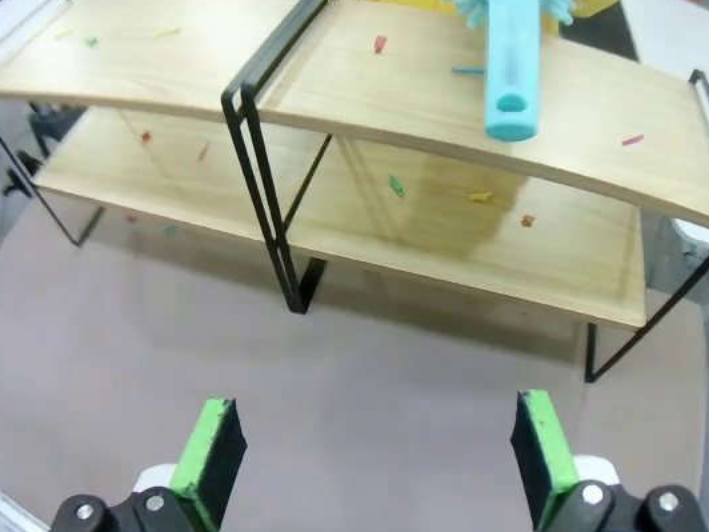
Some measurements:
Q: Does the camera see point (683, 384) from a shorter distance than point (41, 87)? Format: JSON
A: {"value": false}
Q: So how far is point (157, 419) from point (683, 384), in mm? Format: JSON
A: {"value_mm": 718}
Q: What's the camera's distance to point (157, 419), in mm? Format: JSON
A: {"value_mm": 570}
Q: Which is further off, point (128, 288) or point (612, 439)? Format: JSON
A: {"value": "point (128, 288)"}
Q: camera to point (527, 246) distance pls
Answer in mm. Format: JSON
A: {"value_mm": 494}
